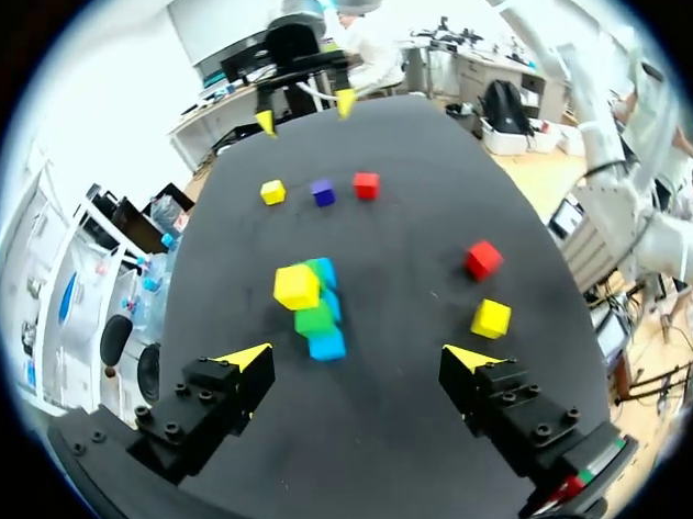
Input: So how far away from us is the surface at x=410, y=318 in this picture (mm)?
Output: It's about 248 millimetres away.
Input: Depth ordering question: the surface at x=444, y=299 in front of the surface at x=345, y=127 relative to the camera?
Output: Yes.
Input: The surface at x=197, y=157 nearer to the lens than the surface at x=477, y=337?
Output: No.
Input: So how far away from us is the surface at x=502, y=166 in this picture (mm)?
Output: It's about 1368 millimetres away.
Input: Check: the surface at x=177, y=364 nearer than 200 millimetres to camera?
Output: No.
